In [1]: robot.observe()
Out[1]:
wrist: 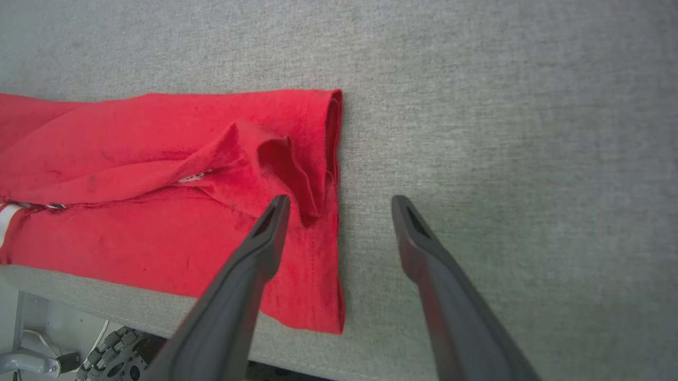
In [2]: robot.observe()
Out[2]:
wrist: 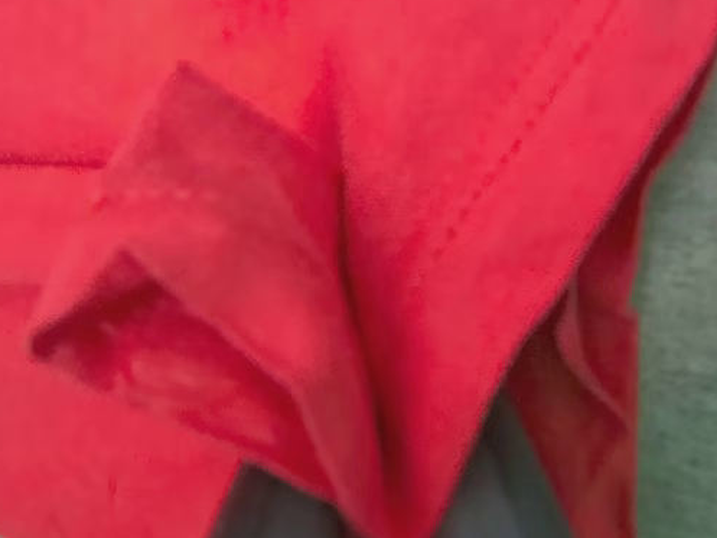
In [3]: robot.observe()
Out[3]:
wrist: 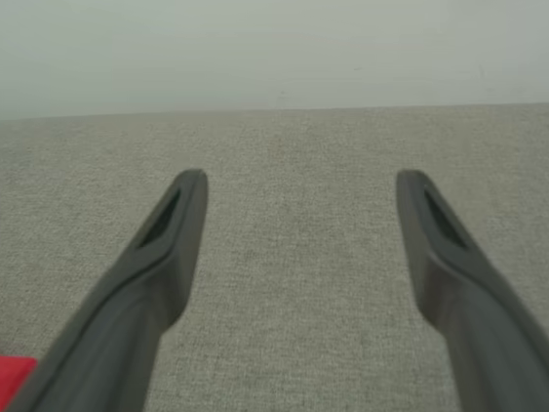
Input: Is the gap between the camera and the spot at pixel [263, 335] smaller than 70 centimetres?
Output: yes
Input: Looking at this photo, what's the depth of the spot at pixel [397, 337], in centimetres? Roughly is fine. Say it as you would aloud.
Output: twenty-seven centimetres
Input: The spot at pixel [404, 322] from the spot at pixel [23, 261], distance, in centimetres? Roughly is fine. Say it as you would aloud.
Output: twenty-seven centimetres
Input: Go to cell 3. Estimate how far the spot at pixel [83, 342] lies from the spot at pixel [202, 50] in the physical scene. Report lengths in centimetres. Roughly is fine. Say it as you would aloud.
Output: sixty-three centimetres
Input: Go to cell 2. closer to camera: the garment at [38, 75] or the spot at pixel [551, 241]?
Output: the spot at pixel [551, 241]
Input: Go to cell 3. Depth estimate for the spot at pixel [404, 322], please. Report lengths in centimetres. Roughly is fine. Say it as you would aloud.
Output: twenty-eight centimetres
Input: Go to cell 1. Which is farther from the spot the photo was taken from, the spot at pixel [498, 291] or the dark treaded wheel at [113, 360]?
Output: the dark treaded wheel at [113, 360]
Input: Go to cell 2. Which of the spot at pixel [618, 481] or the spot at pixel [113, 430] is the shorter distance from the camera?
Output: the spot at pixel [618, 481]
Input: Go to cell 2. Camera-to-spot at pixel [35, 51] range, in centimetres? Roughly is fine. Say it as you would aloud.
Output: fourteen centimetres
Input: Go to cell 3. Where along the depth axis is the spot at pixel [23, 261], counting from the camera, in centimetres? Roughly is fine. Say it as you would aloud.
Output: thirty-five centimetres
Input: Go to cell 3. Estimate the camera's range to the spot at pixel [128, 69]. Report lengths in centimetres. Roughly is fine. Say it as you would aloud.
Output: sixty-nine centimetres
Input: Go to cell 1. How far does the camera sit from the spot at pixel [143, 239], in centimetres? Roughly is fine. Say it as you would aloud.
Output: eighteen centimetres
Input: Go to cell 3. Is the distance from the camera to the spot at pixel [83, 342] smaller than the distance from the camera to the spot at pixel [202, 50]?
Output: yes
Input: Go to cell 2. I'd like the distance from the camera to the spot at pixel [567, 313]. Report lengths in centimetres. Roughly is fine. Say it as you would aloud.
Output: ten centimetres
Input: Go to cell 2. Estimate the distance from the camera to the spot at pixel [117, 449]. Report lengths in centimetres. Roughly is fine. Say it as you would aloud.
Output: fourteen centimetres
